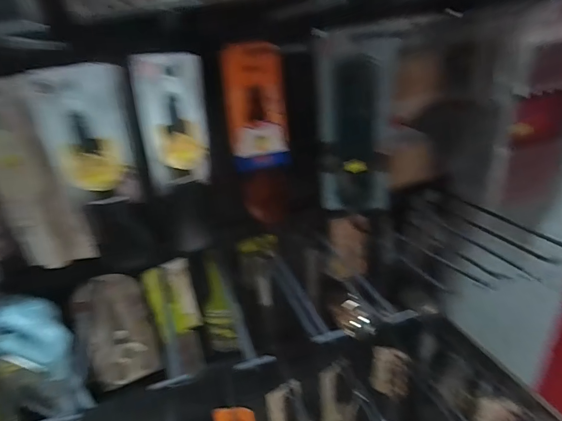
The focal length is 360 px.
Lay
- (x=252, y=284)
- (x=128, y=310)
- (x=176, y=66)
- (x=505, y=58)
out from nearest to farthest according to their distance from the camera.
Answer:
(x=176, y=66) < (x=505, y=58) < (x=128, y=310) < (x=252, y=284)

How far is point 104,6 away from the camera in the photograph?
35.2cm

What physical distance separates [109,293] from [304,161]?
1.390ft

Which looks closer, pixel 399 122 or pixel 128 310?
pixel 399 122

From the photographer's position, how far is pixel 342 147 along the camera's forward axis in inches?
21.92

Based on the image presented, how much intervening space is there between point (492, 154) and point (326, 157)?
0.237 metres

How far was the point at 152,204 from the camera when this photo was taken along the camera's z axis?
17.03 inches

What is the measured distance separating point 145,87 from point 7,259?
1.251 ft

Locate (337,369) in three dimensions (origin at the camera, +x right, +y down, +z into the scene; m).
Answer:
(0.122, 0.350, 0.811)

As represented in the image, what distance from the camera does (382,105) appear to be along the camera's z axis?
53.1 cm

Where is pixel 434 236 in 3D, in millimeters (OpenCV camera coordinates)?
(308, 53, 766)

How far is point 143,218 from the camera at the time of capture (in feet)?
1.441

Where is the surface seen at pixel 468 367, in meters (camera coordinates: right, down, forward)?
(0.405, 0.343, 0.830)

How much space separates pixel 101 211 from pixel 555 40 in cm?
66.7

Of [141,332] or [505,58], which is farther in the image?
[141,332]

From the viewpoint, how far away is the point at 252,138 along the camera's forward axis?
1.743ft

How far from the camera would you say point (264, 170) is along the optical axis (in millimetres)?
572

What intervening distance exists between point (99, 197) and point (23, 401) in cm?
51.9

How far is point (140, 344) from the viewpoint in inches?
27.20

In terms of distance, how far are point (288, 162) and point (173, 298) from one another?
1.063 feet

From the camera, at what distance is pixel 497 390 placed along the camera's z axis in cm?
76.5

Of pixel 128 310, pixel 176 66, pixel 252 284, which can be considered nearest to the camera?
pixel 176 66
